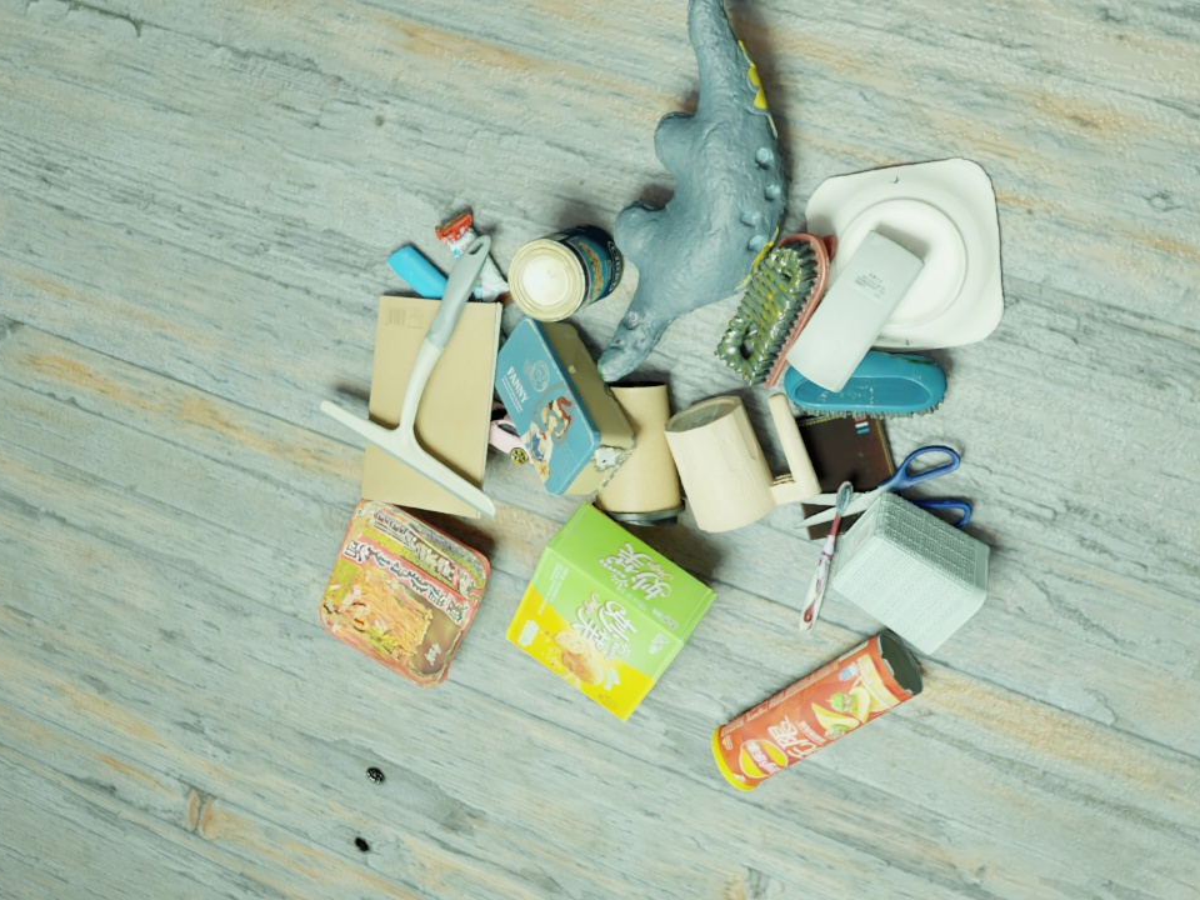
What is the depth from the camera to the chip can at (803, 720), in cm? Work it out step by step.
Opposite edges: (717, 766), (912, 654)
Real size across the line of sight: about 22.3 cm
Size in the image = sqrt((912 - 717)^2 + (766 - 654)^2) = 225 px
Focal length: about 1150 px
Distance from the camera = focal length * real size / size in the image = 1150 * 22.3 / 225 = 114.0 cm
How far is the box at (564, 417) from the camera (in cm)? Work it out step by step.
Opposite edges: (510, 332), (599, 490)
Real size across the line of sight: about 17.1 cm
Size in the image = sqrt((599 - 510)^2 + (490 - 332)^2) = 181 px
Distance from the camera = focal length * real size / size in the image = 1150 * 17.1 / 181 = 108.6 cm
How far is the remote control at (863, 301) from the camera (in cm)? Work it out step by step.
Opposite edges: (896, 242), (807, 378)
Real size across the line of sight: about 13.9 cm
Size in the image = sqrt((896 - 807)^2 + (378 - 242)^2) = 163 px
Distance from the camera = focal length * real size / size in the image = 1150 * 13.9 / 163 = 98.1 cm
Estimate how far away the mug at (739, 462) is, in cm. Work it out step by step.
Opposite edges: (713, 396), (760, 520)
Real size across the line of sight: about 12.3 cm
Size in the image = sqrt((760 - 713)^2 + (520 - 396)^2) = 133 px
Distance from the camera = focal length * real size / size in the image = 1150 * 12.3 / 133 = 106.4 cm
